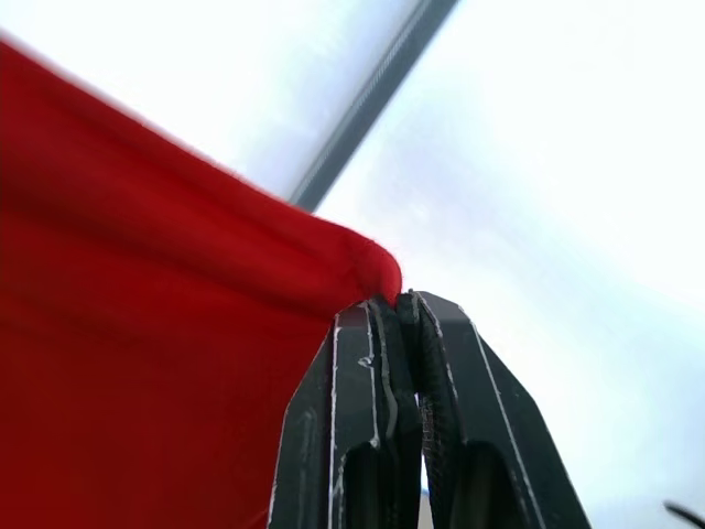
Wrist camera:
Looking at this photo, what's the depth of the surface at (302, 164)?
=> It's roughly 25.5 inches from the lens.
For the log: distance between the surface at (370, 168) and the surface at (398, 108)?
=> My estimate is 3.6 inches.
The surface at (438, 241): more than 60 inches from the lens or not? (Y/N)
=> N.
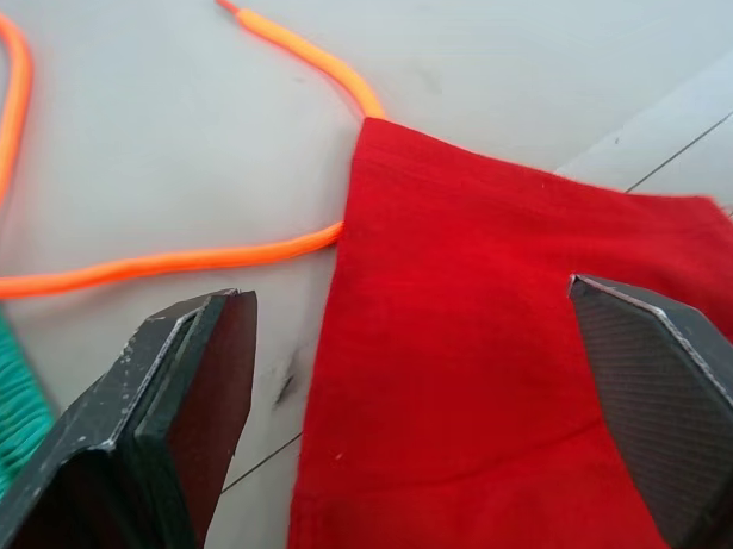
Looking at this photo, what's the depth of the surface at (246, 368)?
=> It's roughly 3.6 inches from the lens.
For the log: distance between the surface at (79, 400) and the surface at (652, 300)?
=> My estimate is 3.4 inches.
The surface at (340, 541): more than 2 inches from the lens or not? (Y/N)
=> Y.
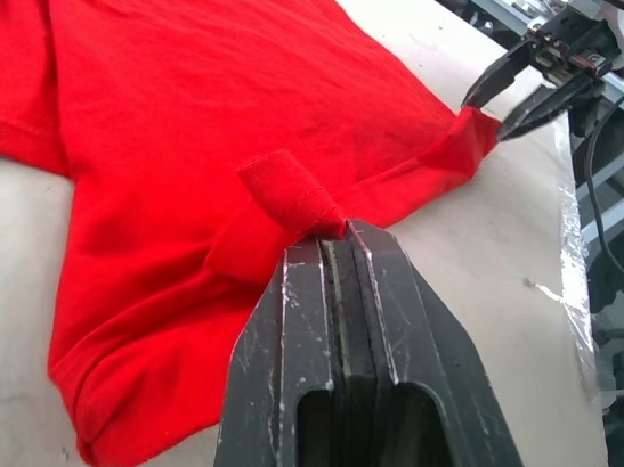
Looking at this photo, what's the depth of the surface at (81, 57)?
=> It's roughly 9.2 inches from the lens.
For the log: distance between the surface at (274, 218) and the surface at (466, 259)?
=> My estimate is 8.4 inches.
The surface at (466, 259): more than 20 inches from the lens or not? (Y/N)
=> N.
